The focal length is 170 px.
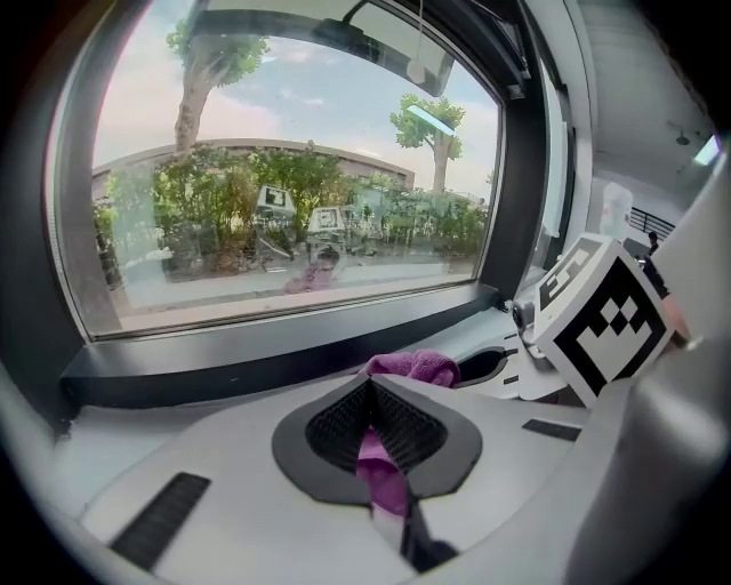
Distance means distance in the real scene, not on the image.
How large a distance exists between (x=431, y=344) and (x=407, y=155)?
1.054 ft

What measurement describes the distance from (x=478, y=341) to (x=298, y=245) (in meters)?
0.35

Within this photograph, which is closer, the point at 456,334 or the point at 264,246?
the point at 264,246

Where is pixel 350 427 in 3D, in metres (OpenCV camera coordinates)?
(-0.009, 0.071, 0.076)

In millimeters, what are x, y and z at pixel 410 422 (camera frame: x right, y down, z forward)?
(19, 58, 65)

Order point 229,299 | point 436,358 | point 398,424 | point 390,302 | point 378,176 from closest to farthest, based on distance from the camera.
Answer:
point 398,424
point 436,358
point 229,299
point 378,176
point 390,302

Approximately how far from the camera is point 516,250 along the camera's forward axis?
0.37 meters

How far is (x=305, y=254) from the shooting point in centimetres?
22.5

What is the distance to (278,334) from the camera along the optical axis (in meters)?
0.19

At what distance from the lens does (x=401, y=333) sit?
247 millimetres

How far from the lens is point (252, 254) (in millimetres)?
190

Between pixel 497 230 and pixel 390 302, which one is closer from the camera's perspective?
pixel 390 302

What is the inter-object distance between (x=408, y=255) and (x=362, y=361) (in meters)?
0.21

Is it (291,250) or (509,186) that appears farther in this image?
(509,186)

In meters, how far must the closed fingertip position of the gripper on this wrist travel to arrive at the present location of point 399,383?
0.02

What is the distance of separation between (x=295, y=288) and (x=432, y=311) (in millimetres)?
219

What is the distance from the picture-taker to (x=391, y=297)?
308 mm

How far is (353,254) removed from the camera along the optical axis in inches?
10.34

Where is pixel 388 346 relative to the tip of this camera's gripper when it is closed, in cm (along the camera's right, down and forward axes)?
(2.4, 2.7, 13.4)

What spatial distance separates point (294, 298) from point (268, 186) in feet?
0.49

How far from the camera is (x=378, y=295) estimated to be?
12.01 inches

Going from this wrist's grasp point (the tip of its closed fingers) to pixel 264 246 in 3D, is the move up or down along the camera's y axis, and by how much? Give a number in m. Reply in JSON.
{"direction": "up", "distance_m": 0.110}

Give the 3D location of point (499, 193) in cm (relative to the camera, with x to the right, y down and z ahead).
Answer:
(36.8, -27.2, 37.3)

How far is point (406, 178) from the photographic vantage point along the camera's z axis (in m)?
0.26

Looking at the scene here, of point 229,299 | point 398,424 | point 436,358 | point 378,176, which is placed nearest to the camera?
point 398,424

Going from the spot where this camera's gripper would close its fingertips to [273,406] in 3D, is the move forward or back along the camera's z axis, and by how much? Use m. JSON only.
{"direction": "back", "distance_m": 0.050}

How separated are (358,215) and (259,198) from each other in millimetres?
134
